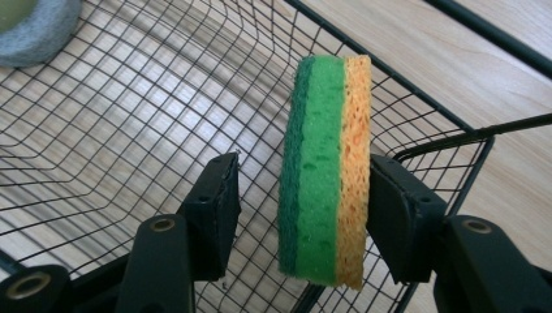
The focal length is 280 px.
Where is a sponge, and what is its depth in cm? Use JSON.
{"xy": [323, 213], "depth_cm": 9.5}
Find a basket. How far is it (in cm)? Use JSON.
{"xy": [159, 94], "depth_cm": 18.7}
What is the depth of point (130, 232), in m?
0.173
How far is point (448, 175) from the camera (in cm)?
19.6
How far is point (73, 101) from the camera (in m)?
0.181
